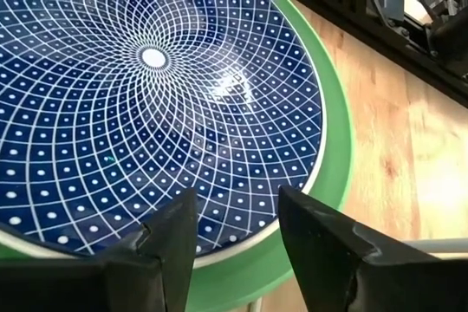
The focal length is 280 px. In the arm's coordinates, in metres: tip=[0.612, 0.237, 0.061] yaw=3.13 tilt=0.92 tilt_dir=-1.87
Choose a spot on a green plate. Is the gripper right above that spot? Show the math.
Green plate: at (233, 285)
Going straight down, the gripper lands at: (213, 220)
Offset right in the picture ≈ 0.008 m
Offset up in the picture ≈ -0.028 m
Picture right, in the arm's axes = (cos(yaw), sin(yaw)) = (cos(3.13), sin(3.13)) = (-1.000, 0.012)
Picture up, in the arm's axes = (-sin(yaw), cos(yaw)) = (-0.012, -1.000)
Move = offset right × picture right + offset up × picture up = 0.008 × (-1.000, 0.012) + (-0.028) × (-0.012, -1.000) = (-0.008, 0.028) m
New position = tip + move = (0.612, 0.237) + (-0.008, 0.028) = (0.604, 0.265) m
Length of the move = √((-0.008)² + 0.028²) = 0.029 m
Lined up (within 0.02 m)? 0.029 ≥ 0.02, so no
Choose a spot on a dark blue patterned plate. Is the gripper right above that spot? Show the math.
Dark blue patterned plate: at (118, 102)
Going straight down, the gripper lands at: (213, 220)
Offset right in the picture ≈ -0.052 m
Offset up in the picture ≈ 0.058 m
Picture right, in the arm's axes = (cos(yaw), sin(yaw)) = (cos(3.13), sin(3.13)) = (-1.000, 0.012)
Picture up, in the arm's axes = (-sin(yaw), cos(yaw)) = (-0.012, -1.000)
Move = offset right × picture right + offset up × picture up = -0.052 × (-1.000, 0.012) + 0.058 × (-0.012, -1.000) = (0.051, -0.059) m
New position = tip + move = (0.612, 0.237) + (0.051, -0.059) = (0.663, 0.178) m
Length of the move = √(0.051² + (-0.059)²) = 0.078 m
Lined up (within 0.02 m)? 0.078 ≥ 0.02, so no
